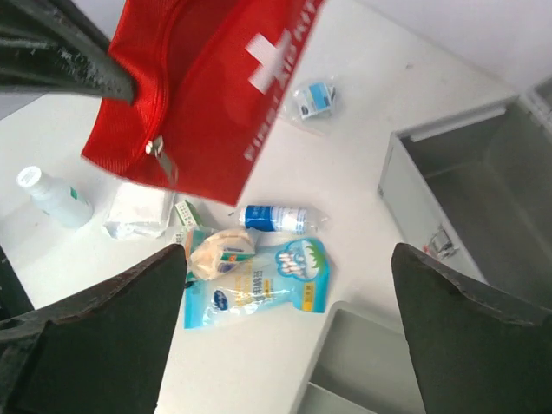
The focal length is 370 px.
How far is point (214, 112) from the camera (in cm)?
21.1
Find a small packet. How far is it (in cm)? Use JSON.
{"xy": [283, 275], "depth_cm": 42.5}
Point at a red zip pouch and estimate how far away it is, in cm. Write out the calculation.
Pixel: (209, 52)
Endpoints: (110, 49), (277, 108)
Size in the image = √((277 − 110)² + (108 − 49)²) = 177 px
Physical size ≈ 9.7 cm
Distance from the camera = focal length × physical size / size in the image = 370 × 9.7 / 177 = 20.3 cm
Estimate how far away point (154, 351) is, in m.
0.11
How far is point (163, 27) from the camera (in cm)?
17.4
